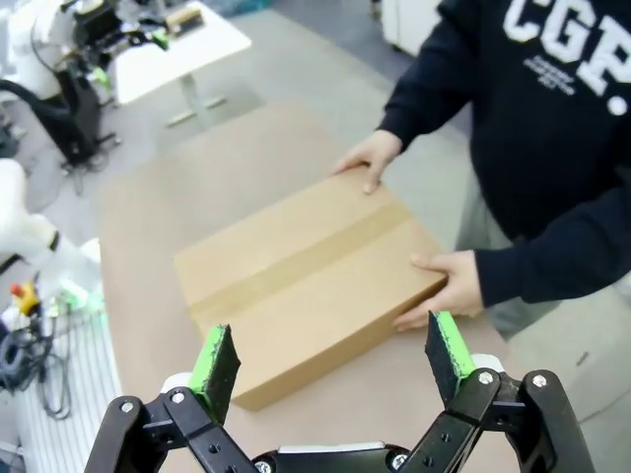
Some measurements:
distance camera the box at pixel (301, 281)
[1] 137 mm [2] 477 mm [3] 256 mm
[2]
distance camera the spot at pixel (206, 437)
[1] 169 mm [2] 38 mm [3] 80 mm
[3]
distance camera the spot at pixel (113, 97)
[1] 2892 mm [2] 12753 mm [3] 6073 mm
[1]
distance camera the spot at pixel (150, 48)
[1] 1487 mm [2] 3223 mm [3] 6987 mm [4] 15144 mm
[1]
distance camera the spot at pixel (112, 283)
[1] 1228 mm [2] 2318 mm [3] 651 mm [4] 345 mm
[3]
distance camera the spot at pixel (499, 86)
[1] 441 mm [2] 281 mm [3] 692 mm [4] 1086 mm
[1]
